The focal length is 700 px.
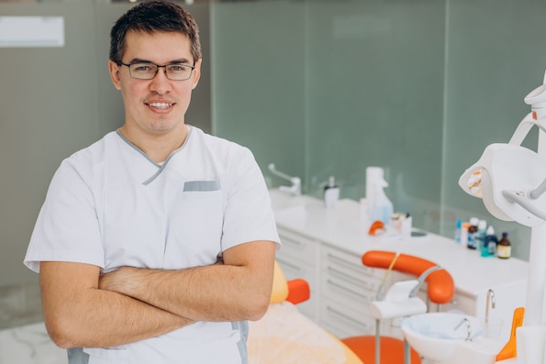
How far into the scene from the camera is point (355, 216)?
3.62 m

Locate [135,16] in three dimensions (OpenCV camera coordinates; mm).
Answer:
(-316, -382, 1599)

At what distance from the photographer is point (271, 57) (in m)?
4.14

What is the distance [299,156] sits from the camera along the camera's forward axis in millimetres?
4219

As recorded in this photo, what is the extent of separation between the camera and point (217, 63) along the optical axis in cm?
415

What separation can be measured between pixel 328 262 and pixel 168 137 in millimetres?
1804

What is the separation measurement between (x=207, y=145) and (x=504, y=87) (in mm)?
1696

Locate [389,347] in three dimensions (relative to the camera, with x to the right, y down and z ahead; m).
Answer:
(0.45, 0.63, 2.66)

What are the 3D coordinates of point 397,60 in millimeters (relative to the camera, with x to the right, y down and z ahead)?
(608, -594, 3392)

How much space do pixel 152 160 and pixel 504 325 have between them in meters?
1.70

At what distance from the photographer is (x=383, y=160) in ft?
11.8

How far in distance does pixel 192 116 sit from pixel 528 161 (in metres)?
2.55

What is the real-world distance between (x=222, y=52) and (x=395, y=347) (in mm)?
2163

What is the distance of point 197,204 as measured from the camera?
1.56 metres

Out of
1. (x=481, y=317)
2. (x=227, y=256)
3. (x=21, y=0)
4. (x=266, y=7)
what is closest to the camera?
(x=227, y=256)

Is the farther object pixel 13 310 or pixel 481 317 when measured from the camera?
pixel 13 310

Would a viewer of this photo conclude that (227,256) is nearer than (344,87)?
Yes

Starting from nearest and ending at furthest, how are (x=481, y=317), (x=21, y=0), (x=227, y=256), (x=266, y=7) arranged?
(x=227, y=256) < (x=481, y=317) < (x=21, y=0) < (x=266, y=7)

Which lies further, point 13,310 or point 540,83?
point 13,310

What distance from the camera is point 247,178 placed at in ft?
5.32

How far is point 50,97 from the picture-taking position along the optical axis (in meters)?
3.49

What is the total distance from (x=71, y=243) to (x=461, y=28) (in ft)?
7.13

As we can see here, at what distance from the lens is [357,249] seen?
3.07 m
